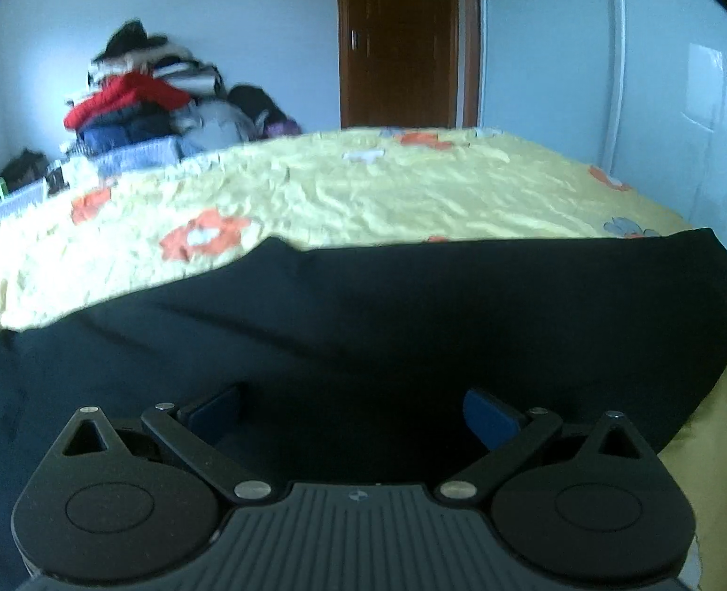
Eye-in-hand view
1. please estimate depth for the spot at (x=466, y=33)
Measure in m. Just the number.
1.175
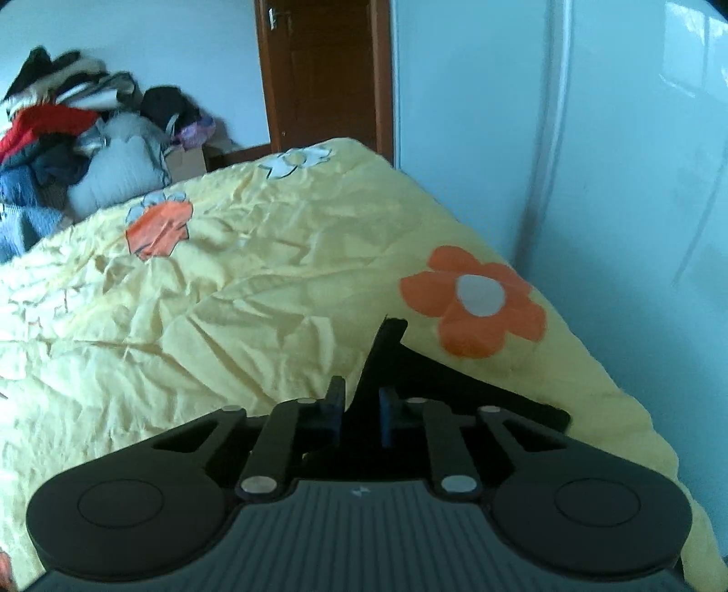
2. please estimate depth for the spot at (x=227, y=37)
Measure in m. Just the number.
1.480
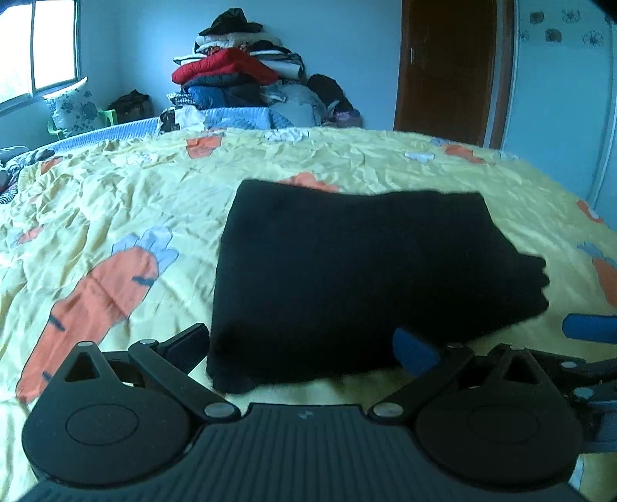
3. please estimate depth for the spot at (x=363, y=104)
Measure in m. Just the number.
2.172
